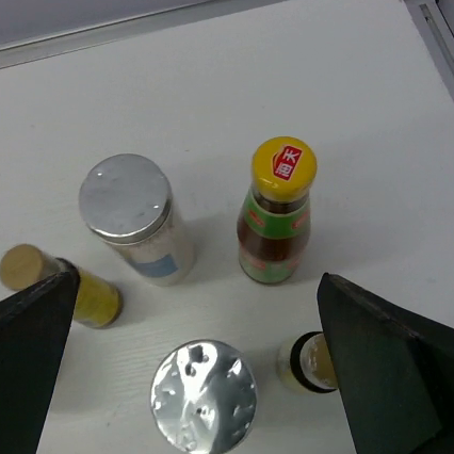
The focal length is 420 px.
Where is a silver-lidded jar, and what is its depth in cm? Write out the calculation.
Location: (204, 398)
Endpoints: (150, 398), (256, 398)
Size in the image = 256 - 150 = 106 px
True size: about 5.4 cm
Distance from the camera = focal length * true size / size in the image = 420 * 5.4 / 106 = 21.4 cm
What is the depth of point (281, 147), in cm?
21.3
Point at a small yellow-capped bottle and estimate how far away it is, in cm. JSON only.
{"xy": [97, 301], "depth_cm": 32.6}
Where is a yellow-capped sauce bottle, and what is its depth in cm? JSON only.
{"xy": [279, 220], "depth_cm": 23.8}
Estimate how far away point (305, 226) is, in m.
0.260
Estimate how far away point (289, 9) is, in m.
0.478
